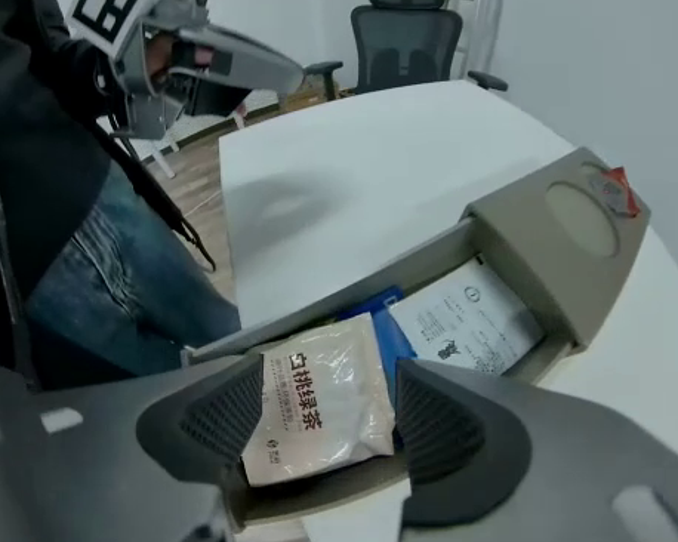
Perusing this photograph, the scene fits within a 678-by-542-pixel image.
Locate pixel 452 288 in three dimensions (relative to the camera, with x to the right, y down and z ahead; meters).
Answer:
(0.088, 0.014, 0.165)

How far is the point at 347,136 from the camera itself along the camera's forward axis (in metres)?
0.303

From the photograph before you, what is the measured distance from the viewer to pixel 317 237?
0.220 m

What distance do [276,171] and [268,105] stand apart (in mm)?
2360

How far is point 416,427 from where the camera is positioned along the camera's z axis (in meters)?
0.073

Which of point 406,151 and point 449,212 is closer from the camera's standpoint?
point 449,212

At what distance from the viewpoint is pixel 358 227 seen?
0.728ft

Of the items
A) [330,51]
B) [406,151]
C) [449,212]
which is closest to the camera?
[449,212]

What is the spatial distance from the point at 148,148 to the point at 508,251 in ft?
9.313

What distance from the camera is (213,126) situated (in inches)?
71.81

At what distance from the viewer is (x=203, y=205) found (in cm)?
139.2

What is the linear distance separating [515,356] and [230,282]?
1.208 metres

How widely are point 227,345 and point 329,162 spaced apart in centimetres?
25.0

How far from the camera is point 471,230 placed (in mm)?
154

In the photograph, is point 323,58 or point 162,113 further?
point 323,58

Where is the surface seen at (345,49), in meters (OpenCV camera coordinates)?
(0.102, -2.180, 1.604)

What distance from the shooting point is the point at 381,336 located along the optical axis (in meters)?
0.153

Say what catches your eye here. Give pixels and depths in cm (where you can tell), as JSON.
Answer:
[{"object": "blue packet", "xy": [376, 311], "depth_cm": 16.3}, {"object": "beige tea packet", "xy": [319, 412]}, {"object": "white printed packet", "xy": [468, 320], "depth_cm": 15.1}]
